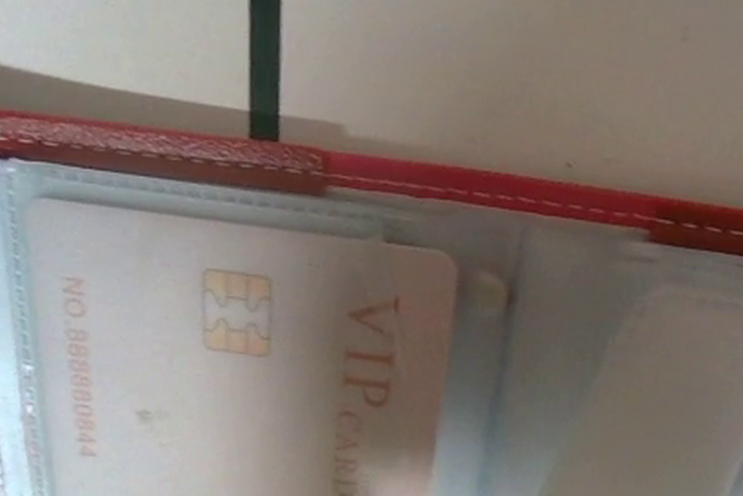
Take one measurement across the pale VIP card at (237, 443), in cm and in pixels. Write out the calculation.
Real size: about 5.5 cm
Edge pixels: (42, 420), (431, 467)
Apparent size = sqrt((431 - 42)^2 + (467 - 420)^2) = 392 px
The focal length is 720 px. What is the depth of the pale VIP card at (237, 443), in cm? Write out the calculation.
Depth = focal length * real size / apparent size = 720 * 5.5 / 392 = 10.1 cm
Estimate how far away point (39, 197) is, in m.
0.088
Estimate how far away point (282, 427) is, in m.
0.099
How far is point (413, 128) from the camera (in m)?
0.092
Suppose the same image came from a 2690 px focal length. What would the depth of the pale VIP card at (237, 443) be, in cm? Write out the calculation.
Depth = focal length * real size / apparent size = 2690 * 5.5 / 392 = 37.7 cm
